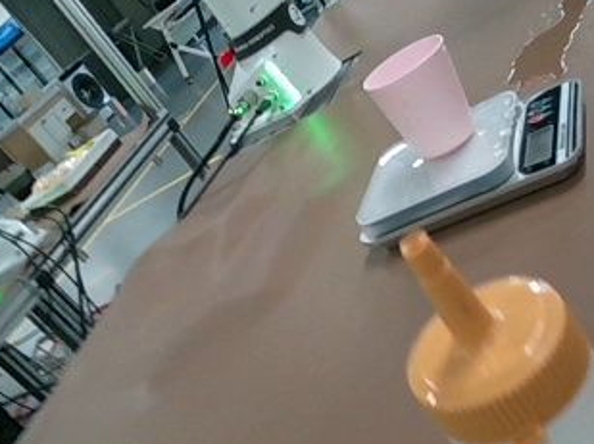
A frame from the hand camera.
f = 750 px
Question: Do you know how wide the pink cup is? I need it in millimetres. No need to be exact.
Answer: 66 millimeters

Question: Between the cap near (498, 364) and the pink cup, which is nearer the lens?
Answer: the cap

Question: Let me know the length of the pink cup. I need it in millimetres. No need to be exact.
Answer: 100 millimeters

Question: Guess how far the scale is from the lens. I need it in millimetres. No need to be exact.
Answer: 606 millimeters

